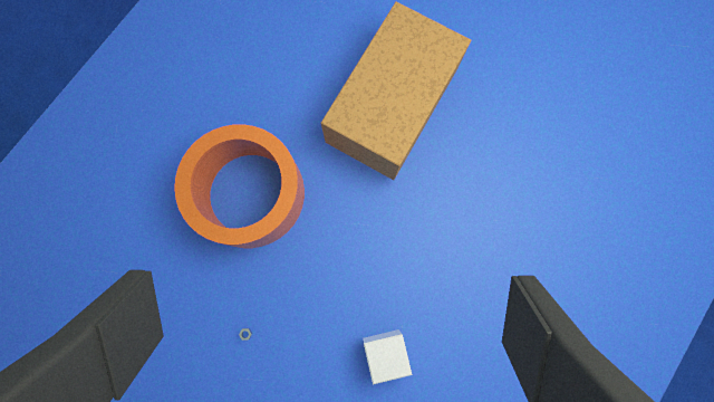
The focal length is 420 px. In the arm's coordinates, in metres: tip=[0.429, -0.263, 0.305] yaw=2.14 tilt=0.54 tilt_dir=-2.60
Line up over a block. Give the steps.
Block: pixel (387, 356)
Where the gripper would land: (348, 286)
Error right in the image ≈ 0.033 m
Error up in the image ≈ -0.054 m
Image right, in the arm's axes = (cos(yaw), sin(yaw)) = (cos(2.14), sin(2.14)) = (-0.539, 0.842)
Image up, in the arm's axes = (-sin(yaw), cos(yaw)) = (-0.842, -0.539)
Move = error right × image right + error up × image up = 0.033 × (-0.539, 0.842) + (-0.054) × (-0.842, -0.539) = (0.028, 0.057) m
New position = tip + move = (0.429, -0.263) + (0.028, 0.057) = (0.457, -0.206) m
Length of the move = √(0.028² + 0.057²) = 0.064 m
Lined up already (within 0.02 m)? 0.064 ≥ 0.02, so no
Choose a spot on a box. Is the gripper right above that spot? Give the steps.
Box: pixel (394, 89)
Where the gripper would land: (348, 286)
Error right in the image ≈ 0.038 m
Error up in the image ≈ 0.165 m
Image right, in the arm's axes = (cos(yaw), sin(yaw)) = (cos(2.14), sin(2.14)) = (-0.539, 0.842)
Image up, in the arm's axes = (-sin(yaw), cos(yaw)) = (-0.842, -0.539)
Move = error right × image right + error up × image up = 0.038 × (-0.539, 0.842) + 0.165 × (-0.842, -0.539) = (-0.159, -0.057) m
New position = tip + move = (0.429, -0.263) + (-0.159, -0.057) = (0.270, -0.320) m
Length of the move = √((-0.159)² + (-0.057)²) = 0.169 m
Lined up (within 0.02 m)? 0.169 ≥ 0.02, so no
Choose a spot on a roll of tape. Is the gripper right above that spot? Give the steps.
Roll of tape: pixel (208, 168)
Where the gripper would land: (348, 286)
Error right in the image ≈ -0.127 m
Error up in the image ≈ 0.102 m
Image right, in the arm's axes = (cos(yaw), sin(yaw)) = (cos(2.14), sin(2.14)) = (-0.539, 0.842)
Image up, in the arm's axes = (-sin(yaw), cos(yaw)) = (-0.842, -0.539)
Move = error right × image right + error up × image up = -0.127 × (-0.539, 0.842) + 0.102 × (-0.842, -0.539) = (-0.017, -0.162) m
New position = tip + move = (0.429, -0.263) + (-0.017, -0.162) = (0.412, -0.425) m
Length of the move = √((-0.017)² + (-0.162)²) = 0.163 m
Lined up (within 0.02 m)? 0.163 ≥ 0.02, so no
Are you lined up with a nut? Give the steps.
Nut: pixel (242, 336)
Where the gripper would land: (348, 286)
Error right in the image ≈ -0.093 m
Error up in the image ≈ -0.045 m
Image right, in the arm's axes = (cos(yaw), sin(yaw)) = (cos(2.14), sin(2.14)) = (-0.539, 0.842)
Image up, in the arm's axes = (-sin(yaw), cos(yaw)) = (-0.842, -0.539)
Move = error right × image right + error up × image up = -0.093 × (-0.539, 0.842) + (-0.045) × (-0.842, -0.539) = (0.088, -0.054) m
New position = tip + move = (0.429, -0.263) + (0.088, -0.054) = (0.517, -0.317) m
Length of the move = √(0.088² + (-0.054)²) = 0.103 m
Lined up (within 0.02 m)? 0.103 ≥ 0.02, so no
